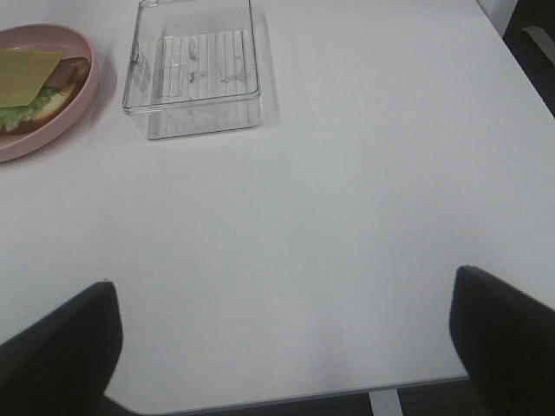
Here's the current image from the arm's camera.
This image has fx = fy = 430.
* **sensor-to-pixel (114, 77) distance:** 51.0 cm
* **pixel (278, 142) camera distance:** 43.1 cm
* **pixel (428, 308) depth from viewpoint:** 32.5 cm
* **spatial distance pixel (114, 77) to pixel (281, 36):** 20.3 cm
* **camera-nearest of pixel (56, 300) and pixel (281, 36):** Pixel (56, 300)
* **distance from pixel (278, 142) to pixel (434, 165):** 14.9 cm
